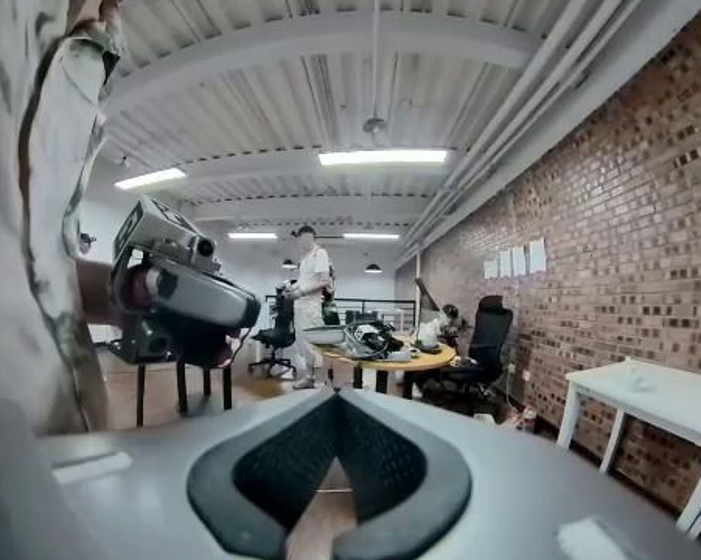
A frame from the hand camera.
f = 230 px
- Please report the distance between the lens and the point at (355, 226).
- 4.90 m
- The point at (493, 402) and the point at (128, 271): which is further from the camera?
- the point at (493, 402)
- Is the gap between the camera and the point at (341, 271) smaller than 8 m? (yes/no)
- yes
- What distance separates the point at (213, 338) from the point at (505, 324)?
- 2.32 m
- When you look at this picture and think about how far things are from the camera, which would you say is nearer, the point at (505, 324) or the point at (213, 338)?
- the point at (213, 338)
- I'd like to know the distance between the point at (493, 402) and the point at (417, 100).
- 3.06 m
